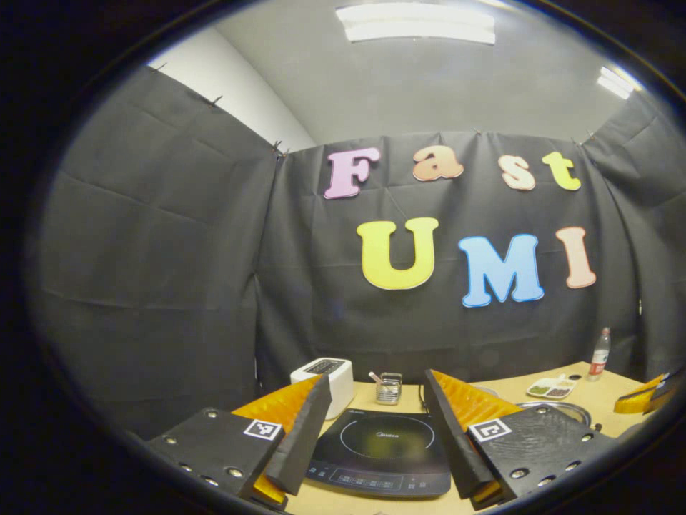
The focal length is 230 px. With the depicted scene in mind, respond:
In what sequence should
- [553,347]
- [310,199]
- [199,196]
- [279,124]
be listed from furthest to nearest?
[279,124] > [310,199] > [199,196] > [553,347]

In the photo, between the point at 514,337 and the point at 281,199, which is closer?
the point at 514,337

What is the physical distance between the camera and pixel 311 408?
0.102 metres

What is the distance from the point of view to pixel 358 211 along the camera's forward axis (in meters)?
1.100

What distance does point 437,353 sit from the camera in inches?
32.04

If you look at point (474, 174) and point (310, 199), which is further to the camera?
point (310, 199)

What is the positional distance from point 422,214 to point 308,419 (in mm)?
1026

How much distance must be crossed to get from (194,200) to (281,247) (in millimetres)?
530

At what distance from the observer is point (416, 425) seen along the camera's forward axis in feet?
1.343

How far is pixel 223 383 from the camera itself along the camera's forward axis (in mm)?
757

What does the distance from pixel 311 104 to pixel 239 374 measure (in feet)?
10.228

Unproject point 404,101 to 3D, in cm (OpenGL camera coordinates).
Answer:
(61.6, 210.1, -202.4)

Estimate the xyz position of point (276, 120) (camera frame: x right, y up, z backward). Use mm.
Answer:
(-825, 1732, -2072)

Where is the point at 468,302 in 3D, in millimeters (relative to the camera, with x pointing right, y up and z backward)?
(507, -209, -816)

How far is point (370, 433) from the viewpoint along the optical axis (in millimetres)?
393

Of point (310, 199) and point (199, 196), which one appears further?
point (310, 199)

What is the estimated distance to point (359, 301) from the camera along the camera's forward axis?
0.966 meters

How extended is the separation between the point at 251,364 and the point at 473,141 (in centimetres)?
180.1

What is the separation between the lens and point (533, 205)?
0.797 meters

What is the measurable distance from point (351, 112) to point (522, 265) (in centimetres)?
273.9

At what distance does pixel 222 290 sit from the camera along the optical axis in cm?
93.9

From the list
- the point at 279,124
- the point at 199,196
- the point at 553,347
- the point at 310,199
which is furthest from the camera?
the point at 279,124

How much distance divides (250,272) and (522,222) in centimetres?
135.9
